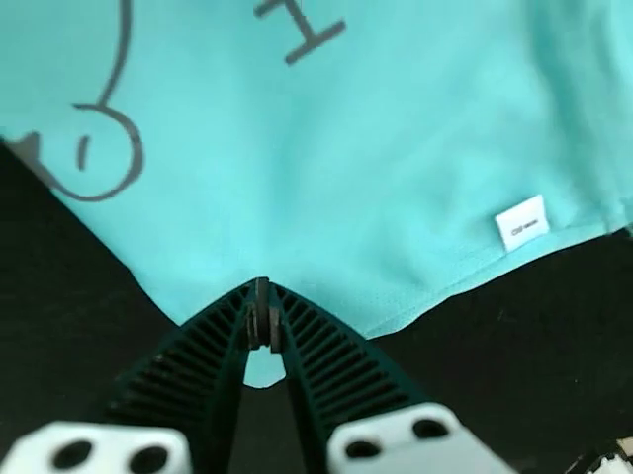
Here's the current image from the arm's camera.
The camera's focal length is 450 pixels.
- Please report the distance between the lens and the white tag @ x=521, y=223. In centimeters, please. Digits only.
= 15.4
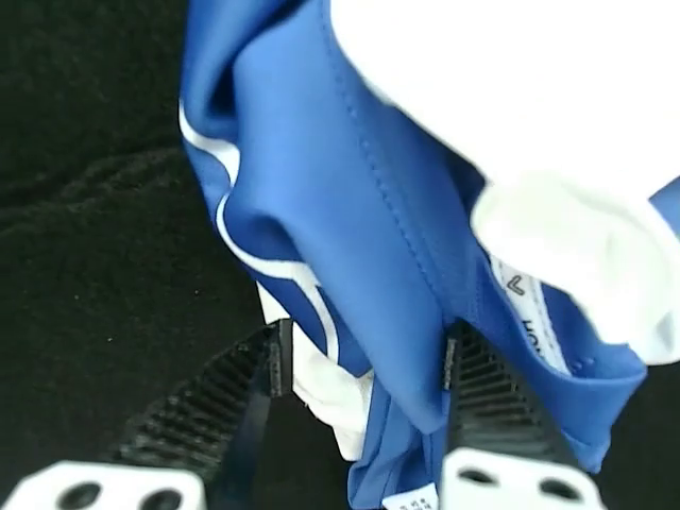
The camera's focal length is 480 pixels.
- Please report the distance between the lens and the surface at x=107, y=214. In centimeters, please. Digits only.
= 16.5
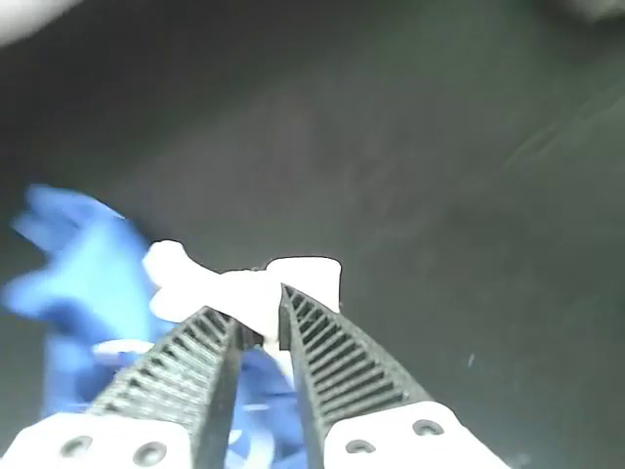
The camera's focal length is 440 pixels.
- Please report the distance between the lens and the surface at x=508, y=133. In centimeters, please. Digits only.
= 30.0
